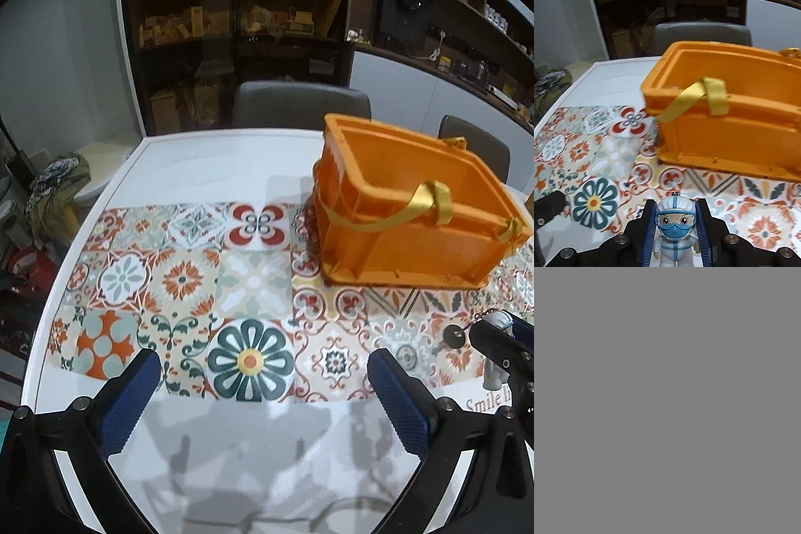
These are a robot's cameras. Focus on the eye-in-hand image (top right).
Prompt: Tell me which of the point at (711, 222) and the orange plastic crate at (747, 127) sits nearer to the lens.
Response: the point at (711, 222)

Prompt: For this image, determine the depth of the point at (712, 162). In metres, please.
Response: 0.285 m

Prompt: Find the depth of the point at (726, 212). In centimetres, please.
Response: 24.0 cm

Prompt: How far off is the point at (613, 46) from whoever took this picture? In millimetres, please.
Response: 1143 mm

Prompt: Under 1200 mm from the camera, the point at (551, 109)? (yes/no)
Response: yes

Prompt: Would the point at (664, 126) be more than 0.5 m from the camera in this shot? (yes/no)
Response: no

